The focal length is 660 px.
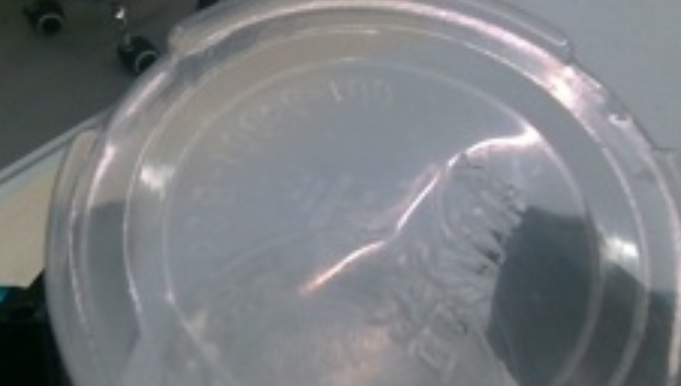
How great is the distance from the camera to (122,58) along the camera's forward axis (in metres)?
1.170

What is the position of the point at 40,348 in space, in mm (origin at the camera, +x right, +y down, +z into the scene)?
(-39, 20, 79)

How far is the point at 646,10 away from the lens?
16.20 inches

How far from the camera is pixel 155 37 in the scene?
47.97 inches

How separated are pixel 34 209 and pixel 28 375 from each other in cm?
27.1

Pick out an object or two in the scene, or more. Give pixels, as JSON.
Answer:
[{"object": "clear plastic lid", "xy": [387, 275]}]

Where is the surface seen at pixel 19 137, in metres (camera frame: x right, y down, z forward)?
(-0.558, -0.099, 1.086)

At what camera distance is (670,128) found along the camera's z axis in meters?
0.365

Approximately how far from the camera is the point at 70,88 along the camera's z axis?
3.772ft

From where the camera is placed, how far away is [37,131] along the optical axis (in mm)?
1097

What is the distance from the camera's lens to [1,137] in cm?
108.2

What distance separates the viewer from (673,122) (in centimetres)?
36.8
